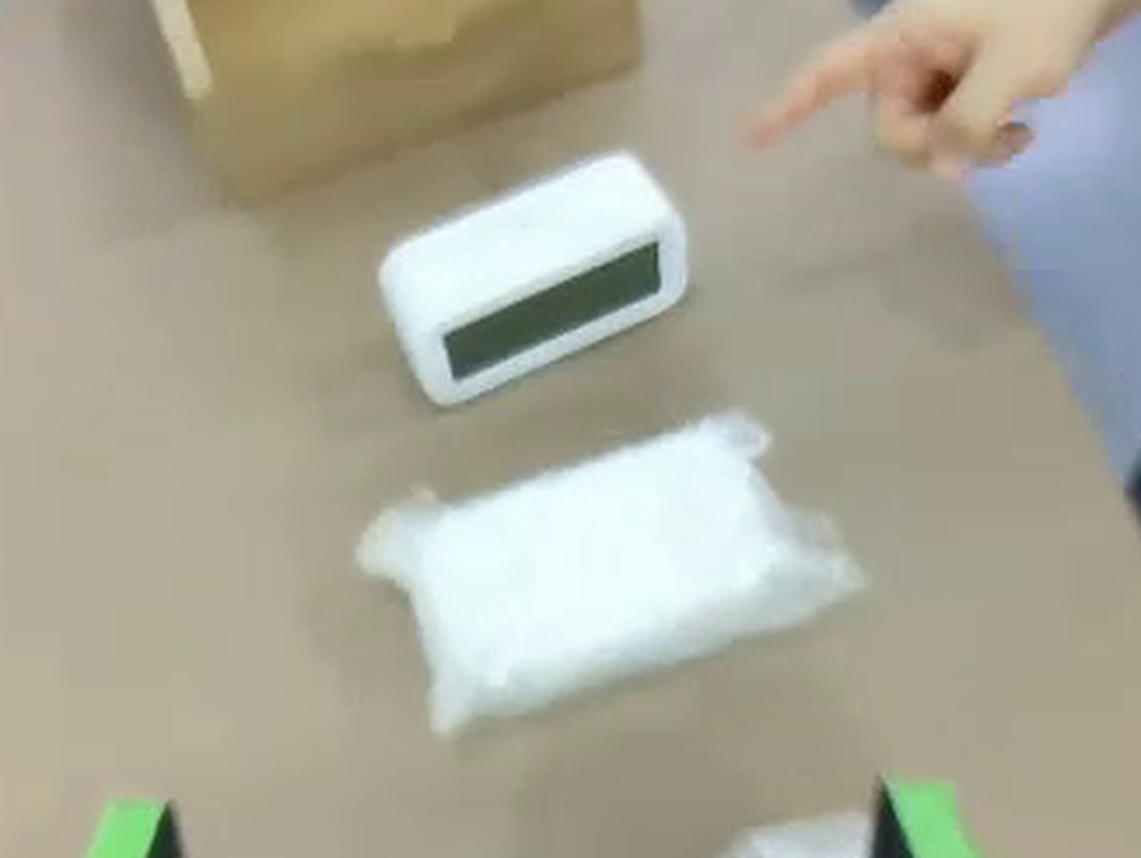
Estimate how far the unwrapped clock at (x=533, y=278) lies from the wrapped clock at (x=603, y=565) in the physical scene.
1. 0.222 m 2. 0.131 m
2. 0.131 m
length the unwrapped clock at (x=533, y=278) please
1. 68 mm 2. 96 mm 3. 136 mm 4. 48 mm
3. 136 mm
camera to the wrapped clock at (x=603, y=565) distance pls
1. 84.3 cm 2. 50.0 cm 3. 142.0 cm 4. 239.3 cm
2. 50.0 cm
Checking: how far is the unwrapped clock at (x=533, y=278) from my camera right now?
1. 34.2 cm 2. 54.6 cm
2. 54.6 cm
